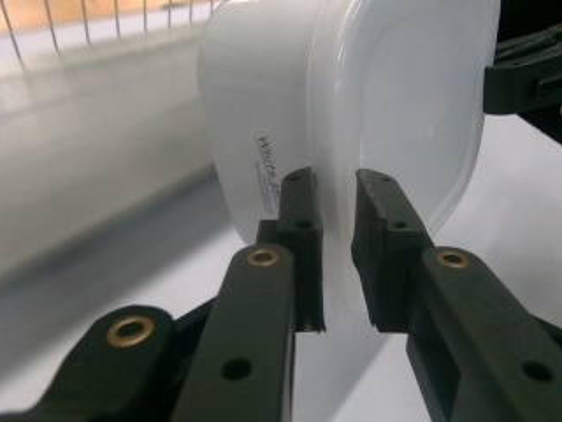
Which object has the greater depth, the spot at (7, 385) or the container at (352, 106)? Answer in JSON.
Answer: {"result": "spot at (7, 385)"}
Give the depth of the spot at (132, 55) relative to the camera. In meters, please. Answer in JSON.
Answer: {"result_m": 0.323}
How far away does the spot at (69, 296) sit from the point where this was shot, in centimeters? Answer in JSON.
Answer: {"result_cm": 21.3}
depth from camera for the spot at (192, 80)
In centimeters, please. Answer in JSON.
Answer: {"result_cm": 32.4}
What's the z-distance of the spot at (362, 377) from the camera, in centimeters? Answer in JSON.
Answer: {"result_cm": 22.3}
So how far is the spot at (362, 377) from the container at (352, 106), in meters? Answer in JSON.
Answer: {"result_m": 0.170}
